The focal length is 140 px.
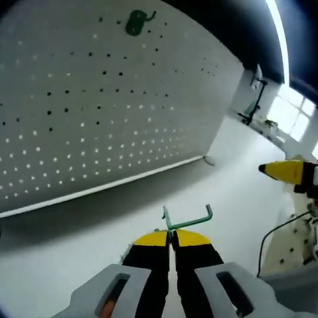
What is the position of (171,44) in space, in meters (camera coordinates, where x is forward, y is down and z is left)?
(0.187, -0.195, -0.017)

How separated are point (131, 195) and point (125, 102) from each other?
0.634 feet

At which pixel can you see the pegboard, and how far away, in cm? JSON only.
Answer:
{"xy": [85, 112], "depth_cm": 18.4}

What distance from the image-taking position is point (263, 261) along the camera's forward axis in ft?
0.667

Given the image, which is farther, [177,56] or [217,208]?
[217,208]

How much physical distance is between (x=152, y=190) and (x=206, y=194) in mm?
150

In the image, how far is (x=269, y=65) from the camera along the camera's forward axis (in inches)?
109.03

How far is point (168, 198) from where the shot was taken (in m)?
0.326

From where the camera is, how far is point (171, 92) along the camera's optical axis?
259mm

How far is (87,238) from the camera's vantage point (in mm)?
198

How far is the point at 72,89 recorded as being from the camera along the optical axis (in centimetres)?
15.0

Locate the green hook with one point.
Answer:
(188, 223)

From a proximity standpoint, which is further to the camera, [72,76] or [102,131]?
[102,131]

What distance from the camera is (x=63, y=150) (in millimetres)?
191

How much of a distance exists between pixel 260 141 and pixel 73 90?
1.479 m

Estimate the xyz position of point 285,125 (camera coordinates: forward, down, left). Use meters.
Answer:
(3.212, -1.140, -4.079)

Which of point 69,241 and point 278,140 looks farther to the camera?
point 278,140

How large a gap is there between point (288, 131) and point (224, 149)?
4.631 meters

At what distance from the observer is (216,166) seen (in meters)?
0.504
